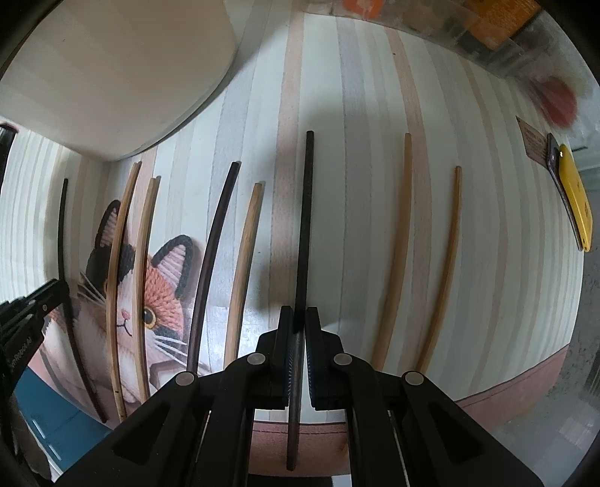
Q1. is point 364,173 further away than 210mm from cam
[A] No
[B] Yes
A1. A

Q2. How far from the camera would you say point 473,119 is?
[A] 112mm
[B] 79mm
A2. A

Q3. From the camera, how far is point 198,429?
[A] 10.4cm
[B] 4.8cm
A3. B

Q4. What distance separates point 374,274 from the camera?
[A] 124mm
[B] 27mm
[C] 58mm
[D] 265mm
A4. A

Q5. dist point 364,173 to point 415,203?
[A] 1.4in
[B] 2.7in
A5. A

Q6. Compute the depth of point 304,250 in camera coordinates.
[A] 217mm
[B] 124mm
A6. B

